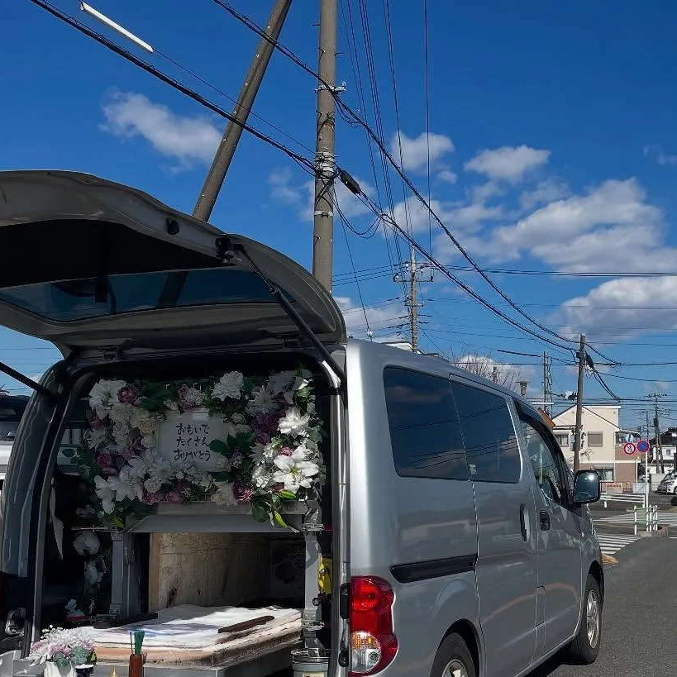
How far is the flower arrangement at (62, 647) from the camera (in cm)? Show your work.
Edge pixels: (30, 651), (95, 650)
True span: about 28.1 cm
Span in pixels = sqrt((95 - 30)^2 + (651 - 650)^2) = 65 px
Focal length: about 960 px
Depth = focal length * true span / span in pixels = 960 * 28.1 / 65 = 415.0 cm
